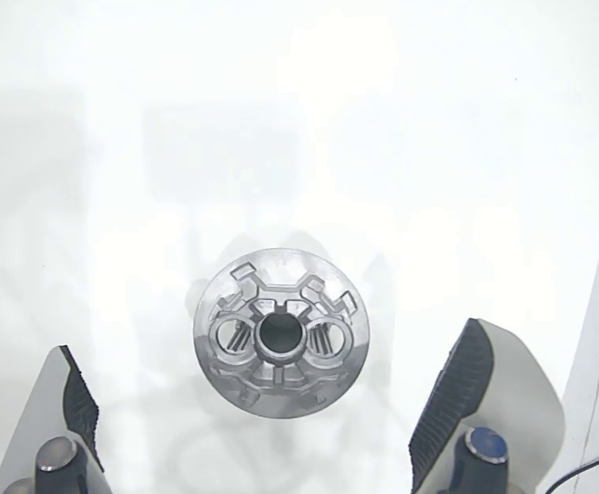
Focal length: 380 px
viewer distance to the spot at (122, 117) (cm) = 17
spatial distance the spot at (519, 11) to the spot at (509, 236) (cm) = 9
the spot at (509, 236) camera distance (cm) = 18
